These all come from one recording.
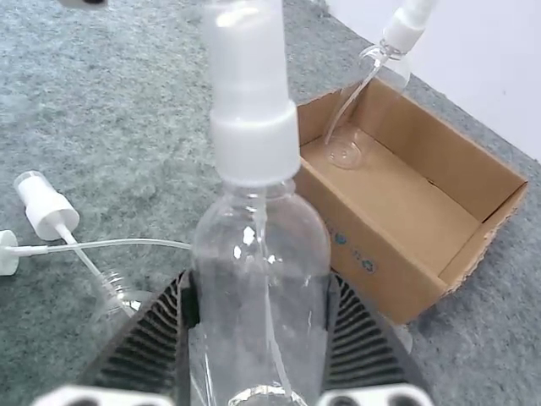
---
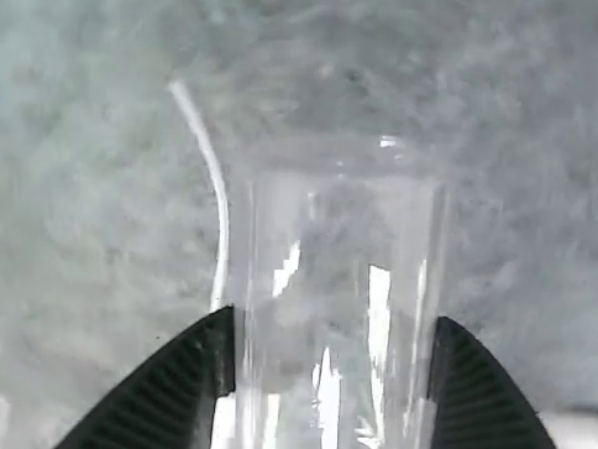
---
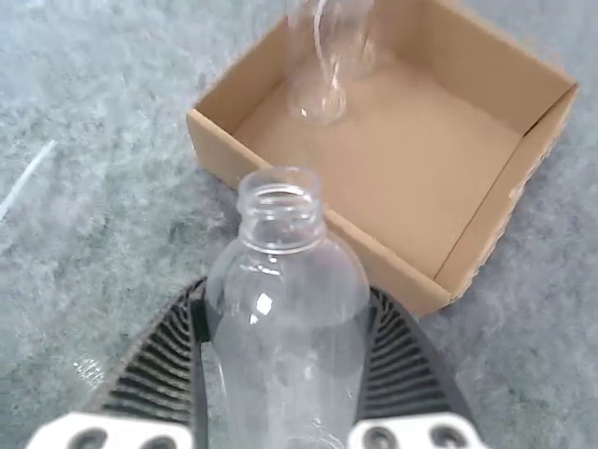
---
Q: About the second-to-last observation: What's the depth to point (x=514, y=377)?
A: ~21.1 cm
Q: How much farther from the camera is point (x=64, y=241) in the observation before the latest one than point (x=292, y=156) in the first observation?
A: 8.9 cm
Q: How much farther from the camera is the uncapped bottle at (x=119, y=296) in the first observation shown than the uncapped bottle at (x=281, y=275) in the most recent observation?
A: 9.8 cm
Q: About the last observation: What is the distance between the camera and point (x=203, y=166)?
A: ~25.9 cm
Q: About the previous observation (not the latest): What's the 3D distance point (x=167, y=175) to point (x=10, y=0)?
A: ~6.3 cm
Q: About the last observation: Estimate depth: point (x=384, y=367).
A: ~9.7 cm
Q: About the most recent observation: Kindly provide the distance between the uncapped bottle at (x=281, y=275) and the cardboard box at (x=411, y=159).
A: ~19.1 cm
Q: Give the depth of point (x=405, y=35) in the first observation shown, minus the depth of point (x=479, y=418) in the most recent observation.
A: 3.4 cm
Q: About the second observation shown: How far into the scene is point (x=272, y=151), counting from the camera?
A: ~17.2 cm
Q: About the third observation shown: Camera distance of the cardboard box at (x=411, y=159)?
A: ~27.7 cm
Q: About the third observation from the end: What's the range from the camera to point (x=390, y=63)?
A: ~27.7 cm
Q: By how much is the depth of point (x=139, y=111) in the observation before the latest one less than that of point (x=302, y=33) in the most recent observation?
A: 9.2 cm
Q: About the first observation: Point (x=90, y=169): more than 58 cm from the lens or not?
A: no
